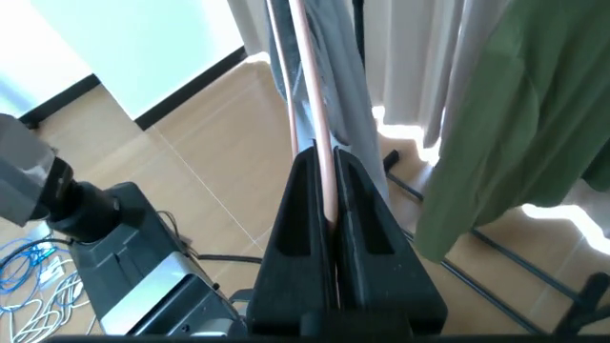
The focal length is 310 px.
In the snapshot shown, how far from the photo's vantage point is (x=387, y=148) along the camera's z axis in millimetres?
1280

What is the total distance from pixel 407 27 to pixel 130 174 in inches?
60.51

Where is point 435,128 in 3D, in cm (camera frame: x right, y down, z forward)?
(47.2, -15.4, 107.9)

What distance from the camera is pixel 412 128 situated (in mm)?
1218

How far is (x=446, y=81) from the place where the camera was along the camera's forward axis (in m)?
0.908

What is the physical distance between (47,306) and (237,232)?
0.883 m

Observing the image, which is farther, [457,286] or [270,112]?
[270,112]

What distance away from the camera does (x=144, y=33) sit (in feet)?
5.534

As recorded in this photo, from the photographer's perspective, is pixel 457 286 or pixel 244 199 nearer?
pixel 457 286

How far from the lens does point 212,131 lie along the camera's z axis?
1.656 m

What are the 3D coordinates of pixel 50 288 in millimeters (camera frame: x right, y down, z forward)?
(-1115, 520, 1351)

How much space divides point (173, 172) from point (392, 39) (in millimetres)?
1214

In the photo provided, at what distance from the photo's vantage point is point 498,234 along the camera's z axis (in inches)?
41.22

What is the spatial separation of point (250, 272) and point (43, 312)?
92.9 cm

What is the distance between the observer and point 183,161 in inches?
63.16

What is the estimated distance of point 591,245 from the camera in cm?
96.2

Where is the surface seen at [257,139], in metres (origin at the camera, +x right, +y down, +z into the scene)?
(-0.217, -0.160, 1.535)

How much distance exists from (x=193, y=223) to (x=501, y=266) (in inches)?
47.91

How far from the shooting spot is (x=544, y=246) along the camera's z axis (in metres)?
0.996

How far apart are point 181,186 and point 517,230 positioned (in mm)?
1425
